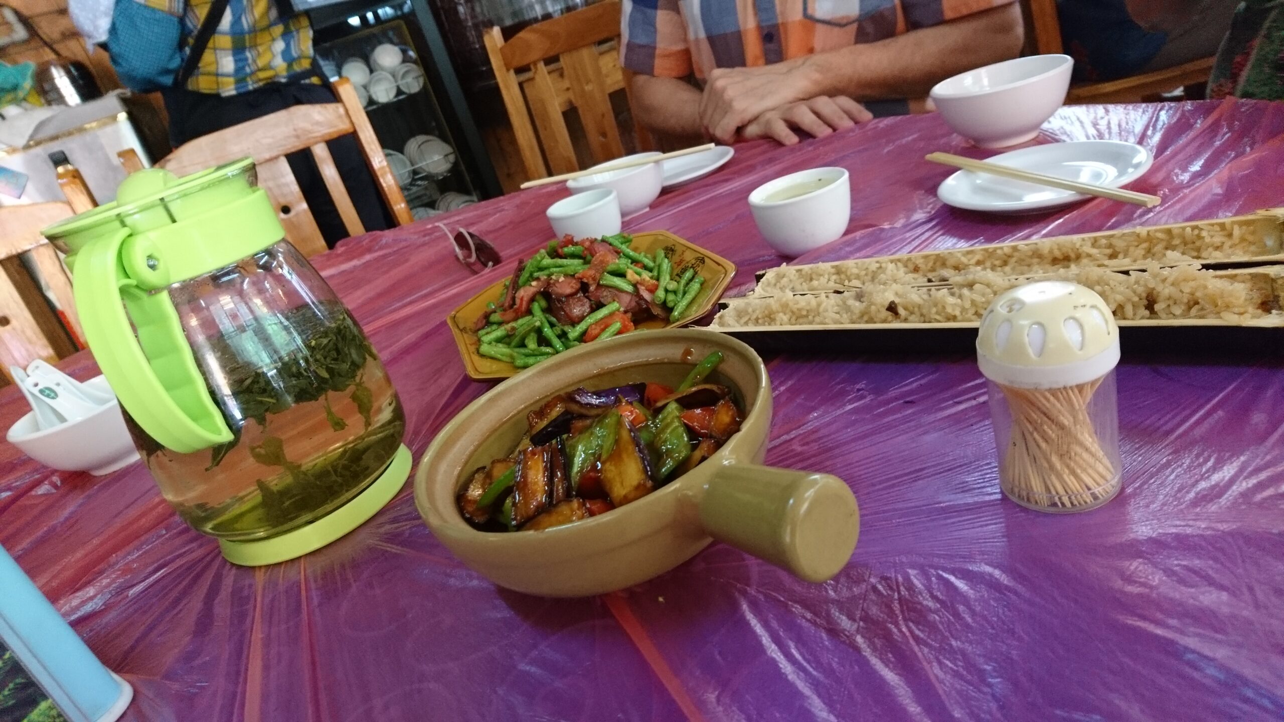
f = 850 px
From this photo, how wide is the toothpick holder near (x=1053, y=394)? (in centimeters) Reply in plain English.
A gripper closing on the toothpick holder near (x=1053, y=394) needs an opening of about 5.5 centimetres.
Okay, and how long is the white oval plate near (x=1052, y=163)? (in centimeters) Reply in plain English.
Along its longest axis, the white oval plate near (x=1052, y=163) measures 19.2 centimetres.
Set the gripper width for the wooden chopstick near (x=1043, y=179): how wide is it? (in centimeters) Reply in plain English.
Side to side, the width of the wooden chopstick near (x=1043, y=179) is about 0.8 centimetres.
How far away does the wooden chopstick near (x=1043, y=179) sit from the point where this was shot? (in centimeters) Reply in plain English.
The range from the camera to the wooden chopstick near (x=1043, y=179) is 68.5 centimetres.
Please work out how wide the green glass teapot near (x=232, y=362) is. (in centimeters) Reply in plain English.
The green glass teapot near (x=232, y=362) is roughly 14.0 centimetres across.
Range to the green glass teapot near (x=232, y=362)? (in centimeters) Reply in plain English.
Along the camera's viewing axis, the green glass teapot near (x=232, y=362) is 49.2 centimetres out.
